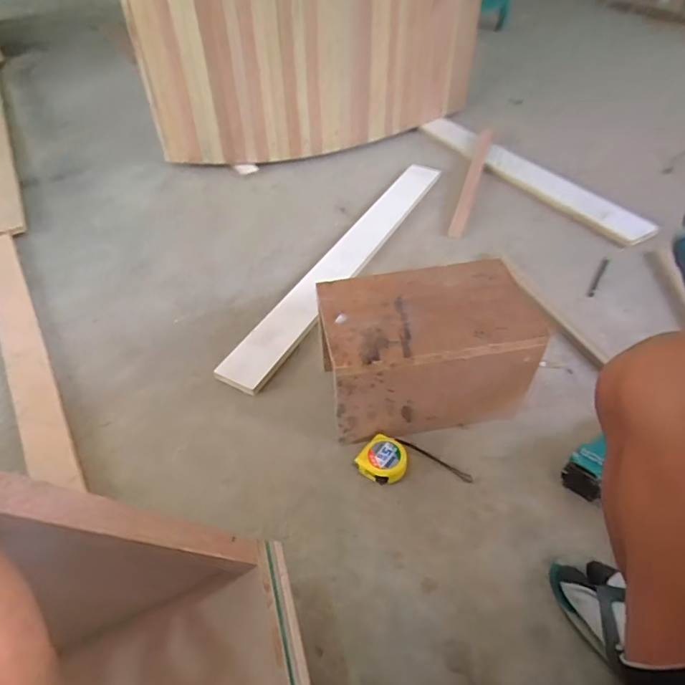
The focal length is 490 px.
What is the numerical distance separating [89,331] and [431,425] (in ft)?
2.31

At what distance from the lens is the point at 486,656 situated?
58.3 centimetres

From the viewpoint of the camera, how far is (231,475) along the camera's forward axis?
769 mm

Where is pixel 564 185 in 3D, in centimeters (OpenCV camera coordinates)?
(55.8, -39.6, 123.9)

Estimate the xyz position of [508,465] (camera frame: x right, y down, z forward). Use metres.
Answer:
(0.252, 0.187, 0.748)

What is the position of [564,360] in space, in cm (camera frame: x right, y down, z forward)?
(39.2, 3.2, 87.1)

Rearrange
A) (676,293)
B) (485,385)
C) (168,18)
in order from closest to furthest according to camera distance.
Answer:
1. (485,385)
2. (676,293)
3. (168,18)

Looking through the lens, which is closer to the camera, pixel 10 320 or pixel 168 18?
pixel 10 320

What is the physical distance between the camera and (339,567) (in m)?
0.66

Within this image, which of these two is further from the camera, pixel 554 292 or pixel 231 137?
pixel 231 137

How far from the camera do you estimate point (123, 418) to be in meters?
0.82

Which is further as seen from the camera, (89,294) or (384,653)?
(89,294)

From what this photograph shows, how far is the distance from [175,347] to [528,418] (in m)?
0.66

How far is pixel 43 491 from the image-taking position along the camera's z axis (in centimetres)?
34.4

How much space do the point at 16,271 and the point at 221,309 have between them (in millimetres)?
516

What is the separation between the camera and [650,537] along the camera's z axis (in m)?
0.35

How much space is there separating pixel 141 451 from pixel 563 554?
636 millimetres

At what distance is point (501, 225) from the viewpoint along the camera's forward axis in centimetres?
116.6

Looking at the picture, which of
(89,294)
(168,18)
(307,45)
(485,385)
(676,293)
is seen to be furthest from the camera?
(307,45)

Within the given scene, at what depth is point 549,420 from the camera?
0.81 m

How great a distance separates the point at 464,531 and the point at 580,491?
0.573ft

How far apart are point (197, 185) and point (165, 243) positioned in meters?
0.28

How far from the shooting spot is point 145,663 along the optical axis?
0.49 metres
